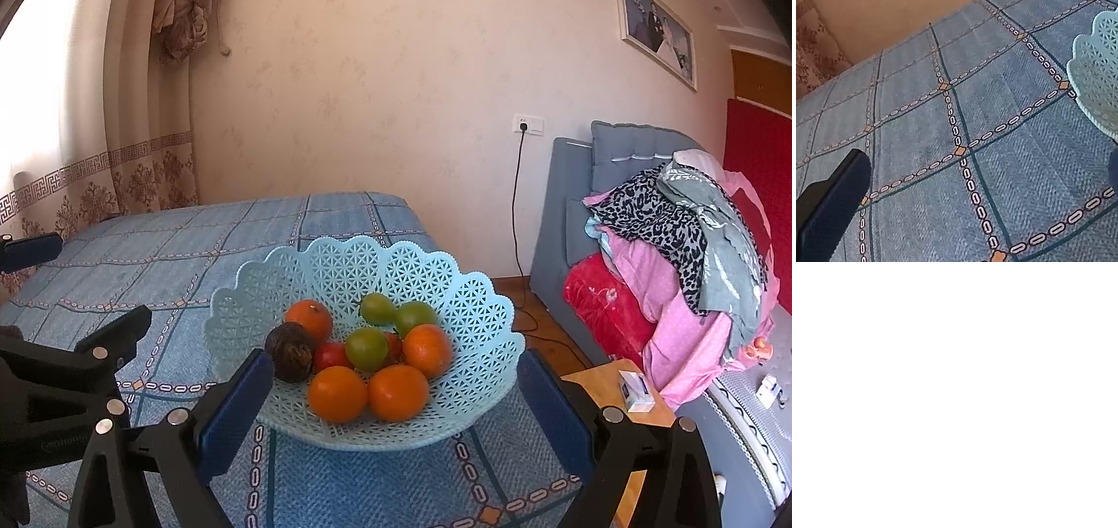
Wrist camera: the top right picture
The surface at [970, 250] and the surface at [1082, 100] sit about 143 mm from each other.
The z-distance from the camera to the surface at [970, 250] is 225 mm.
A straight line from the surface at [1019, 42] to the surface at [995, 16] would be 127 mm long.
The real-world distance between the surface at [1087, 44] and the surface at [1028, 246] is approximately 173 mm.
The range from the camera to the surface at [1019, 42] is 380 mm.
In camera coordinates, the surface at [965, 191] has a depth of 270 mm.
